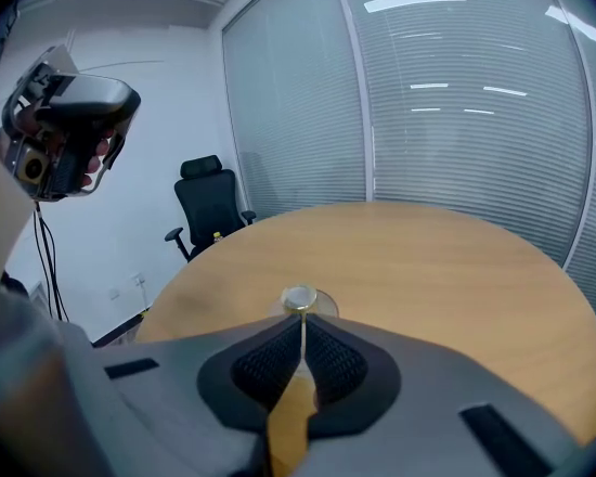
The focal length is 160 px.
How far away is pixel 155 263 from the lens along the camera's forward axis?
115.4 cm

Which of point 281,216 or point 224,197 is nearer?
point 281,216

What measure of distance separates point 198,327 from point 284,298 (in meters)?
0.185

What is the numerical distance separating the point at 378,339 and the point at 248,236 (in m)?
0.504

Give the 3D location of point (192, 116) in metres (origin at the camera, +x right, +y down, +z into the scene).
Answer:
(-0.948, -1.073, 1.102)

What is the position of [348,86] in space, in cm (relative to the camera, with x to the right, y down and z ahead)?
(23.7, -73.0, 58.8)

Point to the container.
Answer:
(300, 300)

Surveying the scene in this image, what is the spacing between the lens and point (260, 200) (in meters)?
1.341

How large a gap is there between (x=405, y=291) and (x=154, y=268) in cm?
169.6

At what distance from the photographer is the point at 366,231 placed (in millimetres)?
446

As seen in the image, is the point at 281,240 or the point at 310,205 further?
the point at 310,205

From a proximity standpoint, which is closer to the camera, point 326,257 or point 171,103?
point 326,257

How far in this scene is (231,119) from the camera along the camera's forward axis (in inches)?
45.02

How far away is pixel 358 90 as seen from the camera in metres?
0.577

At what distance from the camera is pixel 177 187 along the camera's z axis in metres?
1.155

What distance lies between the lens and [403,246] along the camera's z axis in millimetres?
346

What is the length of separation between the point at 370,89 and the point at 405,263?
783mm

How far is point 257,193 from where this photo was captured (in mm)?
1337
